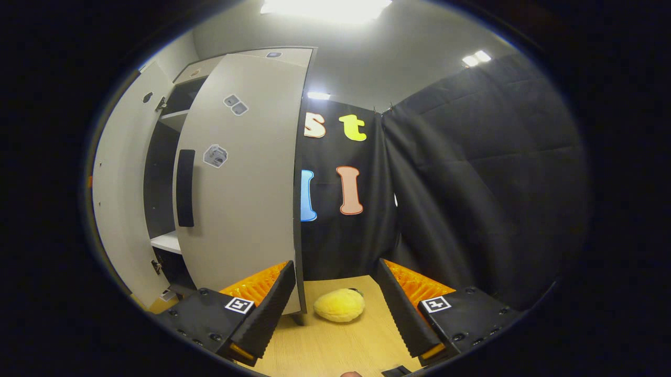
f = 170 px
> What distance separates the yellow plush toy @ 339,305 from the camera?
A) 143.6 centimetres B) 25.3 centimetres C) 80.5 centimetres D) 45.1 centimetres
D) 45.1 centimetres
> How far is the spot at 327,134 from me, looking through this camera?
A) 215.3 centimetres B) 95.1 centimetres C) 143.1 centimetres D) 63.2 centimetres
B) 95.1 centimetres
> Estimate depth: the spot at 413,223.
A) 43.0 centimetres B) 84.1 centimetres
B) 84.1 centimetres
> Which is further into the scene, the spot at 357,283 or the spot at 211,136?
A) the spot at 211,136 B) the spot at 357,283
B) the spot at 357,283
